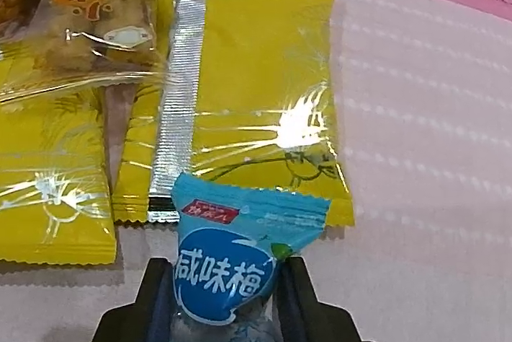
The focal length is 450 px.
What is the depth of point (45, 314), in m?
0.122
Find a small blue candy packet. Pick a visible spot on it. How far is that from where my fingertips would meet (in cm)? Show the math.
Where the fingertips would meet: at (228, 280), depth ≈ 12.9 cm
Small blue candy packet: at (237, 235), depth ≈ 11.1 cm
Forward = object depth − fingertip depth = 11.1 − 12.9 = -1.8 cm
Right of the fingertips ≈ 0.2 cm
Down from the fingertips ≈ -1.7 cm
Straight-line distance = √(forward² + right² + down²) = √((-1.8)² + 0.2² + (-1.7)²) = 2.5 cm
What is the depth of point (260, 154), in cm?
13.2
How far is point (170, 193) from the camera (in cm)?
13.3
